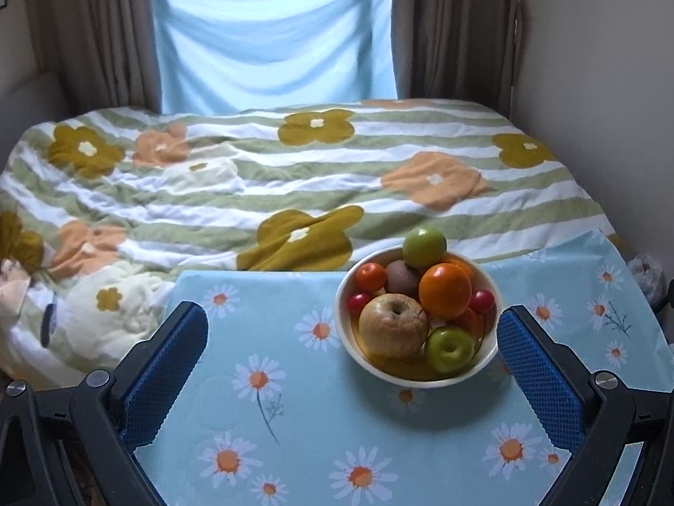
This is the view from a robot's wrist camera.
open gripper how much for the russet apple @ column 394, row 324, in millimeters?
71 mm.
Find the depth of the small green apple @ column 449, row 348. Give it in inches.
12.4 in.
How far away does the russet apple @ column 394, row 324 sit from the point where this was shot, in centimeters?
31.8 cm.
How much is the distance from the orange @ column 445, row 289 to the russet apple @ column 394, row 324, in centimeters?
6.3 cm.
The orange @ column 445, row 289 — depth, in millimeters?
332 mm.
